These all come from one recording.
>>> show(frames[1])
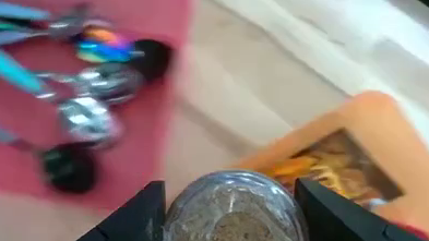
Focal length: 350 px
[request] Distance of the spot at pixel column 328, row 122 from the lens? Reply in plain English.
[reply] 27.3 centimeters.
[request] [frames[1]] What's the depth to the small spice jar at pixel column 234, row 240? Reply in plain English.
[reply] Close to 8.4 centimeters.
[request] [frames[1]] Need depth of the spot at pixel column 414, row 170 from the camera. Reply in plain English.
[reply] Its depth is about 25.5 centimeters.
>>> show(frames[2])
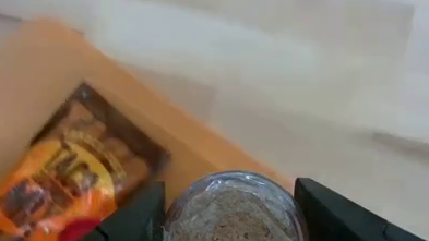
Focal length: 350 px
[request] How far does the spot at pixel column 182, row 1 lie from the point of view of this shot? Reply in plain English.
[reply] Its depth is about 25.0 centimeters.
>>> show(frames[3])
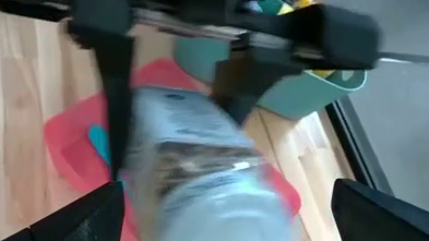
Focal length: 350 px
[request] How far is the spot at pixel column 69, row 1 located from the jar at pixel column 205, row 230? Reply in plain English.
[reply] Straight line: 11.1 centimeters.
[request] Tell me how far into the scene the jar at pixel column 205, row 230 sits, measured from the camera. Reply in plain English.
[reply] I'd say 10.4 centimeters.
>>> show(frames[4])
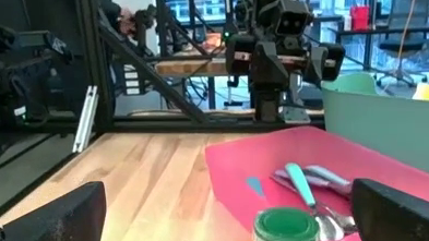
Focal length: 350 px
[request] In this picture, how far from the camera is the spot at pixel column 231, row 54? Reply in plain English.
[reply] Somewhere near 55.6 centimeters.
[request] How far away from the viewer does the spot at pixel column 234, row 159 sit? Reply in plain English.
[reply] Approximately 50.6 centimeters.
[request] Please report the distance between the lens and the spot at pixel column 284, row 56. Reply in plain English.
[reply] It's 57.0 centimeters away.
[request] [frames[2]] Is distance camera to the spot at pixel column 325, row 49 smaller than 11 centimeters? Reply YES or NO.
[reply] NO
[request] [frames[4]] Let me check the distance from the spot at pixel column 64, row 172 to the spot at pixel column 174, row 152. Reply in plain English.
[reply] About 19.5 centimeters apart.
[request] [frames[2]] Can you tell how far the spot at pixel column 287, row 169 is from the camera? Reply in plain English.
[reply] 22.3 centimeters.
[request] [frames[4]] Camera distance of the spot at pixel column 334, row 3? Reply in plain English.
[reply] The spot at pixel column 334, row 3 sits about 377.4 centimeters away.
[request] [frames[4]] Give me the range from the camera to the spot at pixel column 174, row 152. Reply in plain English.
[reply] Depth: 67.0 centimeters.
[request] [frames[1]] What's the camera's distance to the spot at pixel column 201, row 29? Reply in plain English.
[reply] Looks like 35.4 centimeters.
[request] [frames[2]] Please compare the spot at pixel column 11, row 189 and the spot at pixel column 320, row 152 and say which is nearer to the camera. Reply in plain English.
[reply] The closer one is the spot at pixel column 11, row 189.
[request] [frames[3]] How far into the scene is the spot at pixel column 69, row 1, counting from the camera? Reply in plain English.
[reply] Roughly 15.1 centimeters.
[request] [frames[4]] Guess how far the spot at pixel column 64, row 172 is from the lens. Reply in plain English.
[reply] The camera is 59.5 centimeters from the spot at pixel column 64, row 172.
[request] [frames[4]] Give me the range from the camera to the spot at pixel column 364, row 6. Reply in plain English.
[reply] The depth is 354.3 centimeters.
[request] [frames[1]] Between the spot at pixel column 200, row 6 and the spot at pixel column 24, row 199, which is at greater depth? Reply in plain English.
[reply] the spot at pixel column 200, row 6
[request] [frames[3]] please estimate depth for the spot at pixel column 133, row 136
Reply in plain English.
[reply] The camera is 16.4 centimeters from the spot at pixel column 133, row 136.
